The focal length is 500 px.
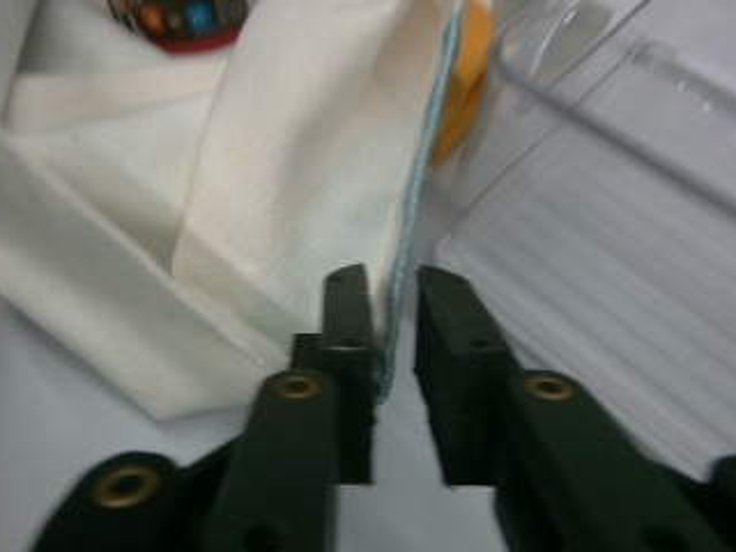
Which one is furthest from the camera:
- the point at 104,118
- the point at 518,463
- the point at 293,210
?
the point at 104,118

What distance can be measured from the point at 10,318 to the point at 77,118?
66 millimetres

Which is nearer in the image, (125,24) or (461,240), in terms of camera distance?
(461,240)

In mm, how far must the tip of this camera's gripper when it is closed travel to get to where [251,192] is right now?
49

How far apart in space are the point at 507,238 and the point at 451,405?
104mm

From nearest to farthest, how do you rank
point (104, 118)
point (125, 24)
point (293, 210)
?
1. point (293, 210)
2. point (104, 118)
3. point (125, 24)

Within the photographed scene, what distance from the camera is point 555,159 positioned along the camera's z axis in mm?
186

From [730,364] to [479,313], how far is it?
115 mm

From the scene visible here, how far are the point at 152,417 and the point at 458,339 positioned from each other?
0.089m

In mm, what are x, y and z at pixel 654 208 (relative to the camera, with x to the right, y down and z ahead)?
(100, -24, 179)

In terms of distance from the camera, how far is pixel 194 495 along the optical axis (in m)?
0.059

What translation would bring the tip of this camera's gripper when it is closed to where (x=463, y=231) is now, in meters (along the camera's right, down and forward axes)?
(0.027, -0.021, 0.057)

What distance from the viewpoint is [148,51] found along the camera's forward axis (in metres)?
0.185

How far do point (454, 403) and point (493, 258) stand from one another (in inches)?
3.79

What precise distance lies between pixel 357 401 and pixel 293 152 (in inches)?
2.64

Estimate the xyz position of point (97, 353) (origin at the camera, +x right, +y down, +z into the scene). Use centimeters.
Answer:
(-6.4, 1.8, 11.5)

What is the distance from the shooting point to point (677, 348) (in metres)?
0.155

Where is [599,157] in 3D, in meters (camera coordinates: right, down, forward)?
(0.085, -0.044, 0.188)

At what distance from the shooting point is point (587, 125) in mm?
195

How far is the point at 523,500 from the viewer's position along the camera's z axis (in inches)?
2.56

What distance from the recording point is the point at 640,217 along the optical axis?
0.579 ft

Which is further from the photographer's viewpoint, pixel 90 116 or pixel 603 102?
pixel 603 102

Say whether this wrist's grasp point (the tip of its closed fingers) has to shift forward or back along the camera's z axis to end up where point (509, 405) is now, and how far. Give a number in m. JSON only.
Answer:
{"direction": "back", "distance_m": 0.044}

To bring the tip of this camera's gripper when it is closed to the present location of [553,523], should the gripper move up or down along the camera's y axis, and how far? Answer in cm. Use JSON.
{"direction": "down", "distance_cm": 2.0}

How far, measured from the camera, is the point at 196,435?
0.394 ft

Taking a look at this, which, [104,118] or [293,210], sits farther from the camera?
[104,118]

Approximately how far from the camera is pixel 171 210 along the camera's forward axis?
14.2 centimetres
